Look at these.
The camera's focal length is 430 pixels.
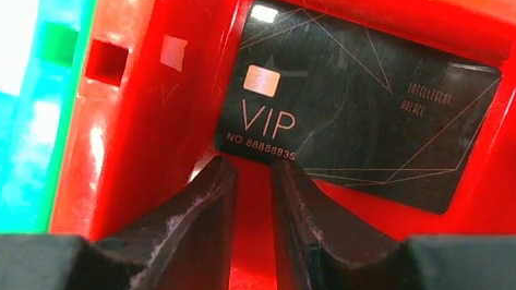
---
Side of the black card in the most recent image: right.
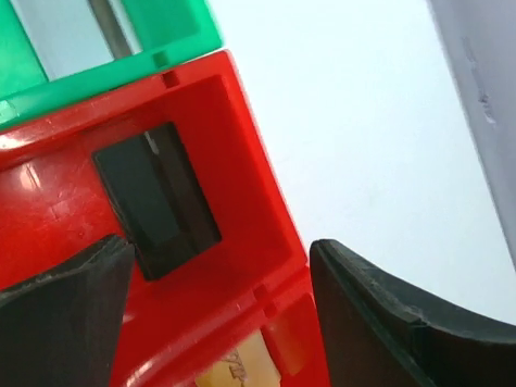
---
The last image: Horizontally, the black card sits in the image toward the left.
